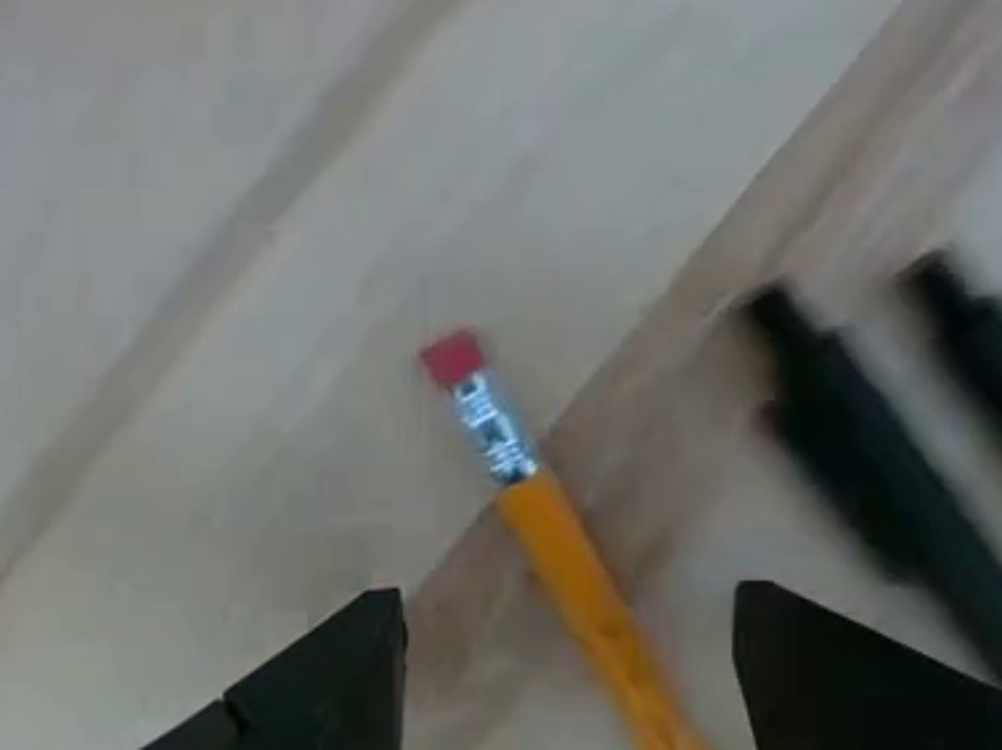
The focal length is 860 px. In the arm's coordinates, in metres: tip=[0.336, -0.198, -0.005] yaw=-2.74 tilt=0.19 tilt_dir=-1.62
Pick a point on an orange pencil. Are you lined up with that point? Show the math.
Orange pencil: at (597, 600)
Where the gripper would land: (563, 611)
Error right in the picture ≈ 0.004 m
Error up in the picture ≈ 0.003 m
Picture right, in the arm's axes = (cos(yaw), sin(yaw)) = (cos(-2.74), sin(-2.74)) = (-0.920, -0.391)
Picture up, in the arm's axes = (-sin(yaw), cos(yaw)) = (0.391, -0.920)
Move = error right × picture right + error up × picture up = 0.004 × (-0.920, -0.391) + 0.003 × (0.391, -0.920) = (-0.003, -0.004) m
New position = tip + move = (0.336, -0.198) + (-0.003, -0.004) = (0.333, -0.202) m
Distance to move = √((-0.003)² + (-0.004)²) = 0.005 m
Lined up (within 0.02 m)? 0.005 < 0.02, so yes
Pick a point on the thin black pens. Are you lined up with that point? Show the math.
Thin black pens: at (902, 510)
Where the gripper would land: (563, 611)
Error right in the picture ≈ 0.042 m
Error up in the picture ≈ 0.014 m
Picture right, in the arm's axes = (cos(yaw), sin(yaw)) = (cos(-2.74), sin(-2.74)) = (-0.920, -0.391)
Picture up, in the arm's axes = (-sin(yaw), cos(yaw)) = (0.391, -0.920)
Move = error right × picture right + error up × picture up = 0.042 × (-0.920, -0.391) + 0.014 × (0.391, -0.920) = (-0.033, -0.029) m
New position = tip + move = (0.336, -0.198) + (-0.033, -0.029) = (0.303, -0.227) m
Distance to move = √((-0.033)² + (-0.029)²) = 0.044 m
Lined up (within 0.02 m)? 0.044 ≥ 0.02, so no
